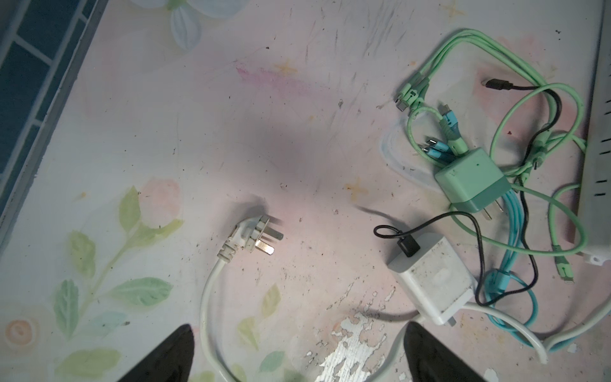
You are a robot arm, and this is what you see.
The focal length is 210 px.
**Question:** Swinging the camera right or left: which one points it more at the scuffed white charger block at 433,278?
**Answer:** right

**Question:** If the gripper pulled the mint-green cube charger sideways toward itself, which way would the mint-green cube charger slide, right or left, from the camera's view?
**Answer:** left

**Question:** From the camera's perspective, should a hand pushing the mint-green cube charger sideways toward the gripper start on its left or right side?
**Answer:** right

